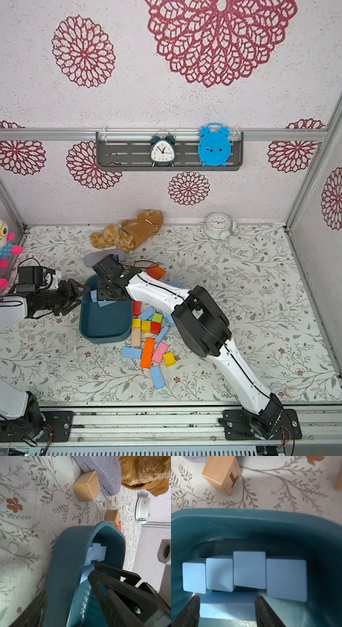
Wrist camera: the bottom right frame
Can you tell me whether the point at 171,494 or the blue block near 227,607 is closer to the camera?
the blue block near 227,607
Quick check: how far is the blue block near 227,607 from the point at 341,502?
about 14.3 cm
please estimate depth for the point at 244,494
about 13.6 cm
How far back from the lens is the point at 249,618?
about 10.1 cm
Tell me if the point at 288,569 is nearer to the camera than 5 cm. Answer yes or no.
no
I'd like the distance from the camera to the point at 311,510.
about 12.9 cm
